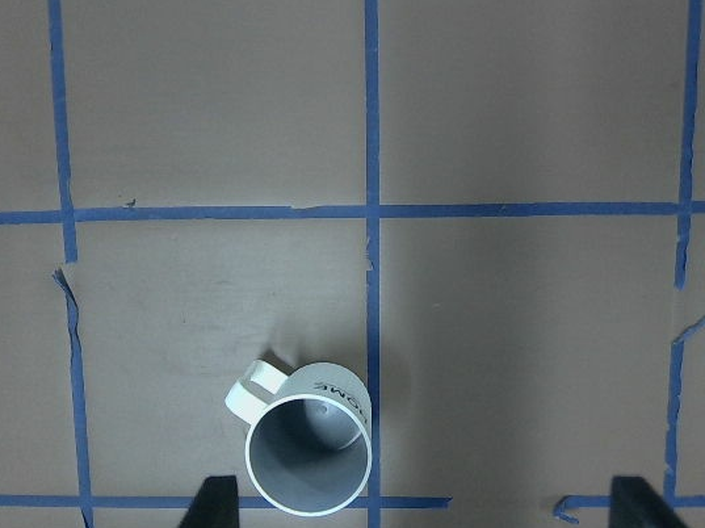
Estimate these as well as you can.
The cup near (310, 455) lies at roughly 18.8 inches from the camera.
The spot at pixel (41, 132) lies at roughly 18.9 inches from the camera.
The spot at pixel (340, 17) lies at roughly 18.0 inches from the camera.
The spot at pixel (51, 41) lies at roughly 18.6 inches from the camera.
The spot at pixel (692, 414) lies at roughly 18.7 inches from the camera.
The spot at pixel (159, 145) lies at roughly 18.7 inches from the camera.
